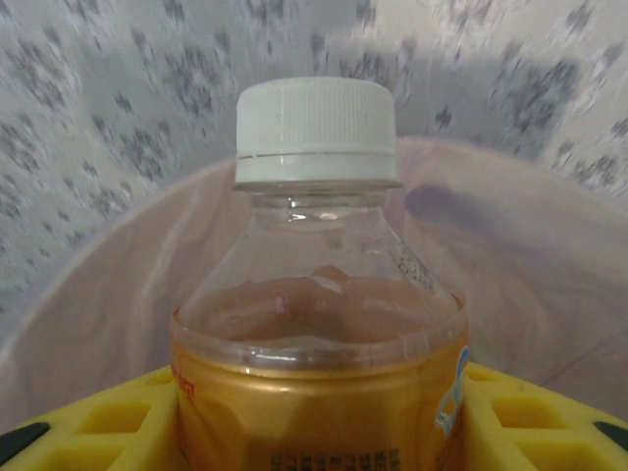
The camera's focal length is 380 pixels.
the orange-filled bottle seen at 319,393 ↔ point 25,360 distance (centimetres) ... 12.3
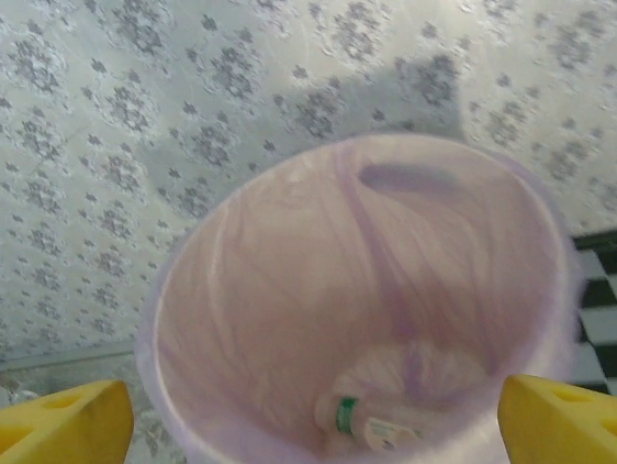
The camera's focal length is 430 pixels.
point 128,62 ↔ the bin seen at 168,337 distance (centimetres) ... 25.6
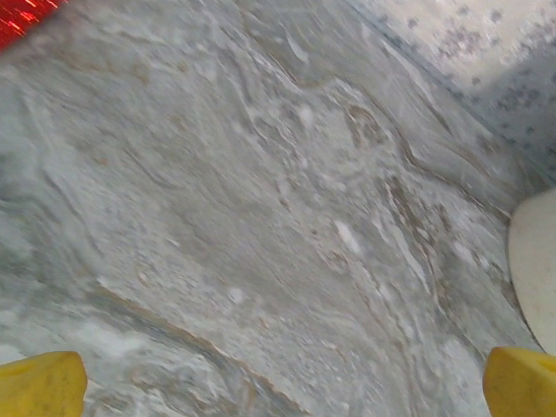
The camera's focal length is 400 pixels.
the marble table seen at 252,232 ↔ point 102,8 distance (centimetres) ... 18.8
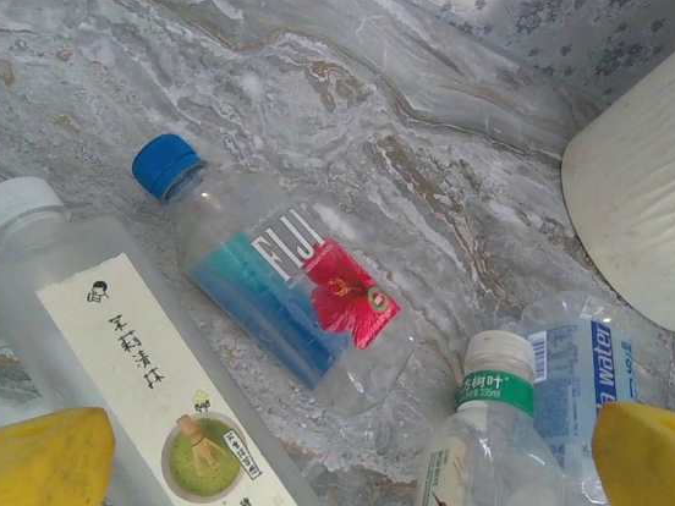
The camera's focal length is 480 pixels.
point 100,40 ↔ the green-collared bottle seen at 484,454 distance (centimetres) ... 31.6
